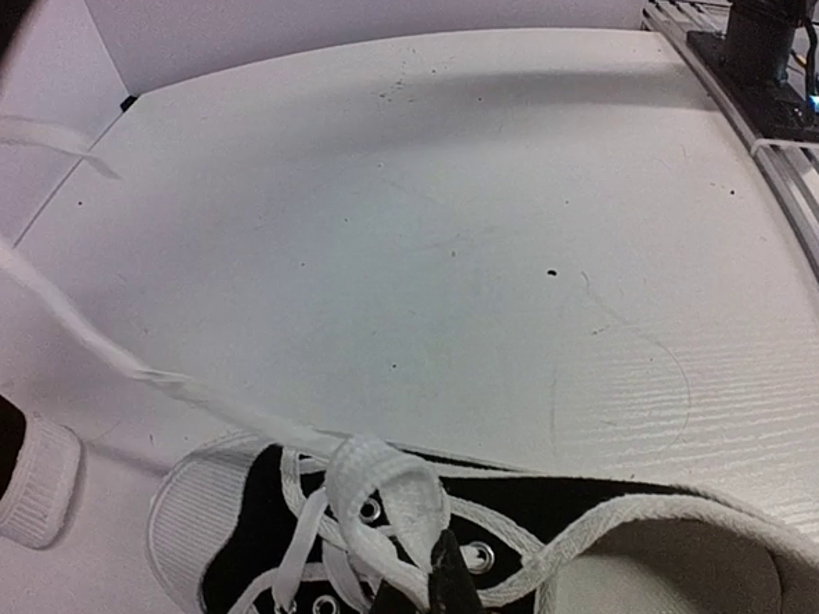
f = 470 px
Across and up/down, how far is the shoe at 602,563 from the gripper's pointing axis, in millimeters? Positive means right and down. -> (53, 41)
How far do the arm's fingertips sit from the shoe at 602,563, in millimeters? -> 69
